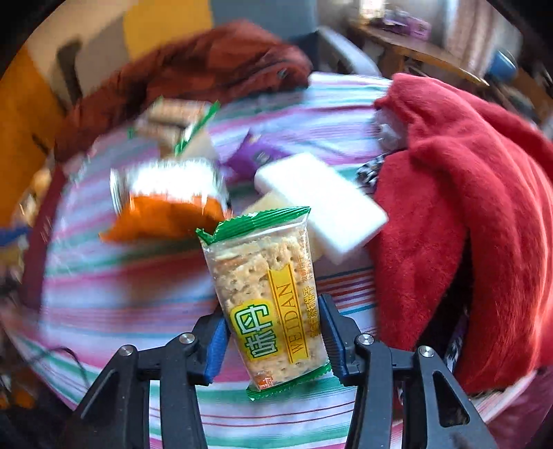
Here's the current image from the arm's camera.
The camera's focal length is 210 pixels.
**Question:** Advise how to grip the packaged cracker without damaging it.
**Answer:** Squeeze gently, as it may crumble

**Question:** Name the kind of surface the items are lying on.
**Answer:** A striped, multicoloured cloth

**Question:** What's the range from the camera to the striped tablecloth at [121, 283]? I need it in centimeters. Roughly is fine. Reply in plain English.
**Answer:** The striped tablecloth at [121, 283] lies at roughly 18 cm from the camera.

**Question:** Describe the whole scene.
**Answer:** A black two-fingered gripper holds a clear snack packet with green ends above a striped cloth. Behind it are an orange and clear packet, a white block, a purple item and another packet. Red fabric is heaped on the right, and a rust-brown cloth lies at the back.

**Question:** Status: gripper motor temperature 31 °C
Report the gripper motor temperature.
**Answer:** 31 °C

